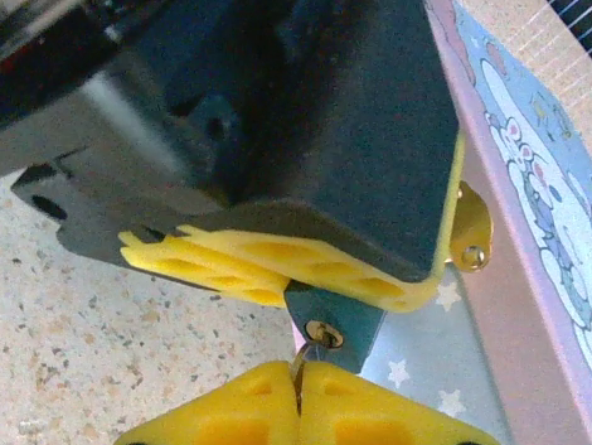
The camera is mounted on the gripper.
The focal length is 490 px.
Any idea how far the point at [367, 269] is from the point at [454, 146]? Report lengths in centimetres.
3.1 centimetres
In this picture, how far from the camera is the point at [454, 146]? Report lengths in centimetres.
8.9 centimetres
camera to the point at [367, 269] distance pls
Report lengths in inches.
3.0 inches
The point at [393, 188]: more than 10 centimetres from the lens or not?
no
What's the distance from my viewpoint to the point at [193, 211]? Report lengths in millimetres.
57 millimetres
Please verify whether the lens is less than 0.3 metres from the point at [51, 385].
yes
